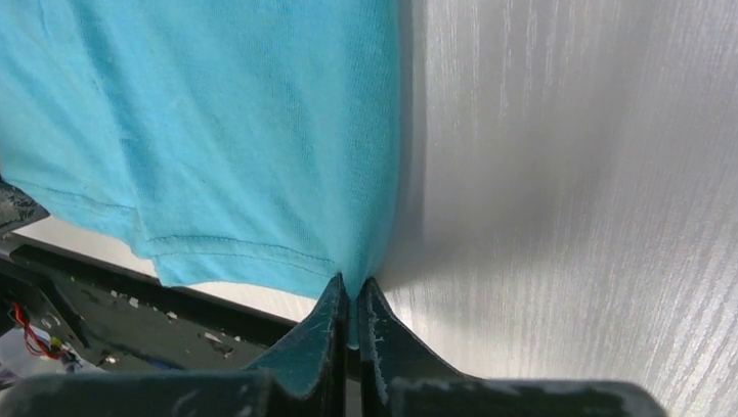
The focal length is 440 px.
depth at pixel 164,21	12 centimetres.
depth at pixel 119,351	31 centimetres.
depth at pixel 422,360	8 centimetres.
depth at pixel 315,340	9 centimetres.
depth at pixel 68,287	30 centimetres.
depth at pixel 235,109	13 centimetres.
